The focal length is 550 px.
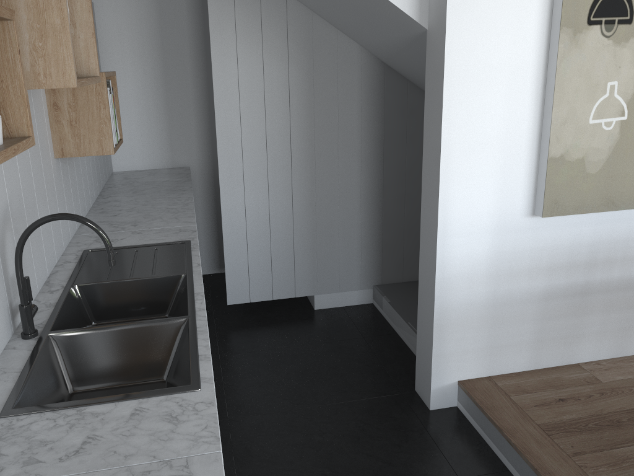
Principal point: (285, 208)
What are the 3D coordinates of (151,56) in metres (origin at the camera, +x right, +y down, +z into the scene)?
(-0.97, -1.09, 3.94)

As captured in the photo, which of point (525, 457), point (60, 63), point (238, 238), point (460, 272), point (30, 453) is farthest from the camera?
point (238, 238)

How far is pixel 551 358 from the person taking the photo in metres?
2.69

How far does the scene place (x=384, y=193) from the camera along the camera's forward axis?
361 cm

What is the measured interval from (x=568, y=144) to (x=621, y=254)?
0.69 meters

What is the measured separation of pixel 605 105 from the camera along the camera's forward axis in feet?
7.64

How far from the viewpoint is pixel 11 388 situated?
135cm

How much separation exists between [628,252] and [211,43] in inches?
96.1

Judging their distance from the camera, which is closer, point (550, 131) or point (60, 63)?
point (60, 63)

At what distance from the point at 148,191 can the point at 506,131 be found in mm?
2112

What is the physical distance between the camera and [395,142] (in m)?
3.54

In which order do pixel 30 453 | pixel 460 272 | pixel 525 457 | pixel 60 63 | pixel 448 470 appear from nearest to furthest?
pixel 30 453, pixel 60 63, pixel 525 457, pixel 448 470, pixel 460 272

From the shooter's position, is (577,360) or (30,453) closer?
(30,453)

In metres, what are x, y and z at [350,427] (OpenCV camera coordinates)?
(0.30, 1.01, 2.52)

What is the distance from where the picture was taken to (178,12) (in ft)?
12.8

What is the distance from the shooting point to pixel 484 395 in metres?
2.50

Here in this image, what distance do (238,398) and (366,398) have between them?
0.65 metres

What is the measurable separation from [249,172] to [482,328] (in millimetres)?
1628

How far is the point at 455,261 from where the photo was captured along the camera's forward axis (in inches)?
96.5

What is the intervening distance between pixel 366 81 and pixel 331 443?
209 centimetres

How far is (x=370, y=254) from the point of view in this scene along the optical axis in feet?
12.2

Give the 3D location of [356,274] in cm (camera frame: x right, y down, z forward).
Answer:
(48, 45, 372)

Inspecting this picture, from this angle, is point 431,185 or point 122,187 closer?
point 431,185
